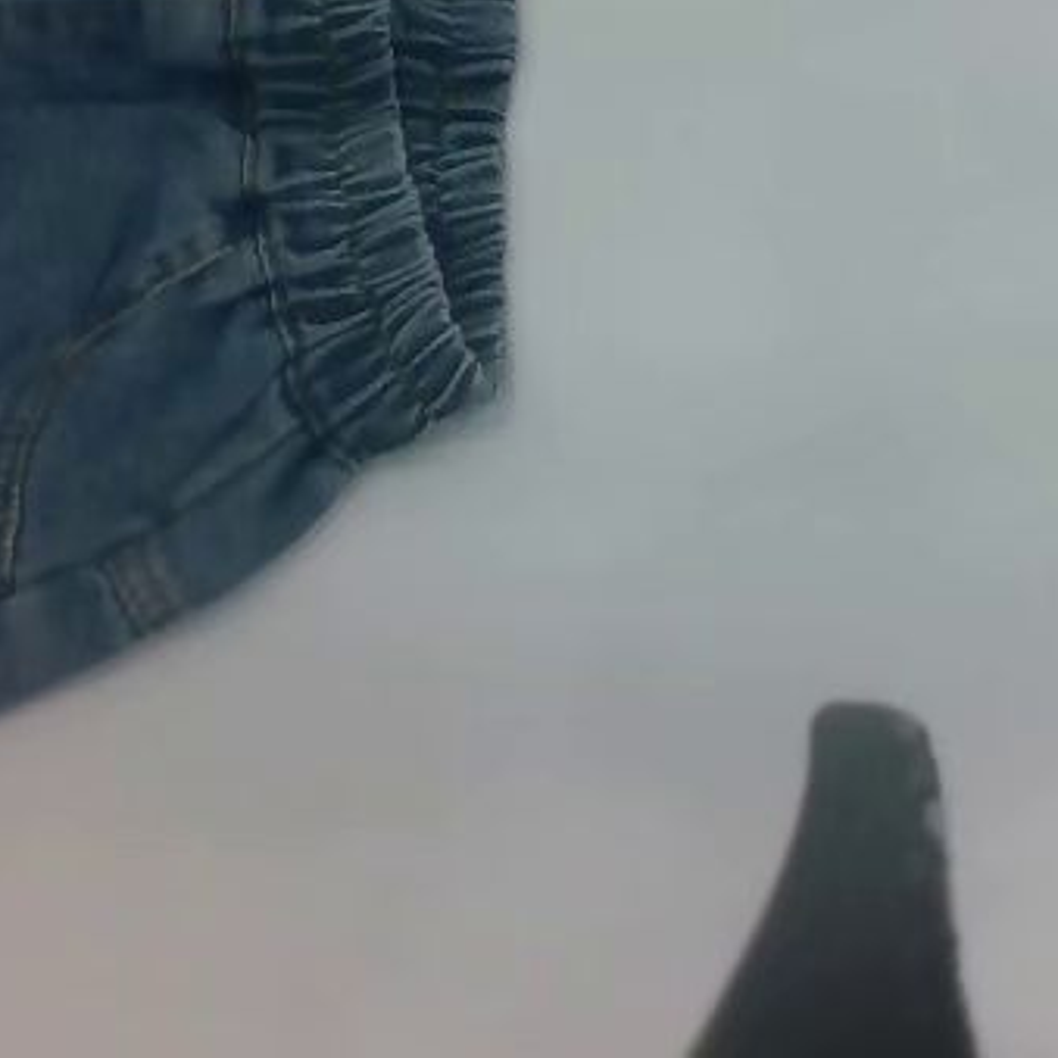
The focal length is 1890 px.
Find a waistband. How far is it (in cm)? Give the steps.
Pixel: (372, 92)
Edge pixels: (251, 106), (507, 106)
Apparent size = 507 − 251 = 256 px
Physical size ≈ 6.8 cm
Distance from the camera = focal length × physical size ÷ apparent size = 1890 × 6.8 ÷ 256 = 50.2 cm
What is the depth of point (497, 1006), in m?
0.40
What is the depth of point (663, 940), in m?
0.41
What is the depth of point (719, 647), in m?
0.44
